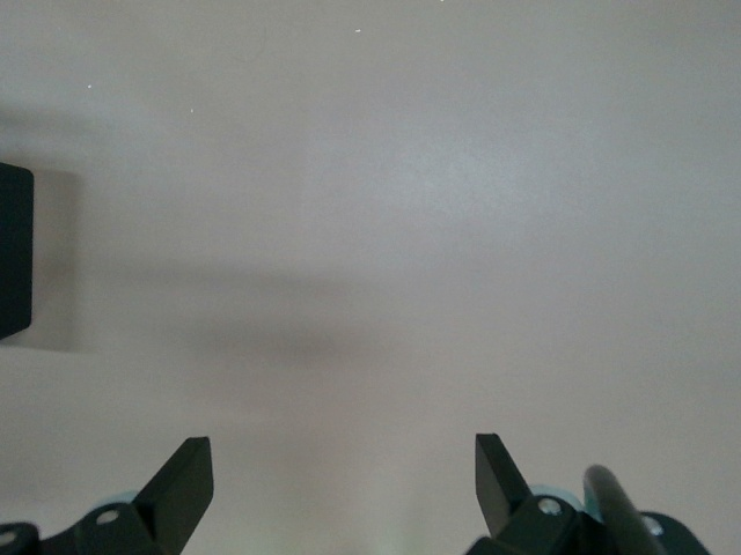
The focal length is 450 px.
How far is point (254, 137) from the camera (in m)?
0.587
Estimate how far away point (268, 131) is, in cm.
58.6
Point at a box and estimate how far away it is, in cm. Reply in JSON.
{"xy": [10, 249], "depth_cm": 56.8}
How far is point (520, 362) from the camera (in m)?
0.626
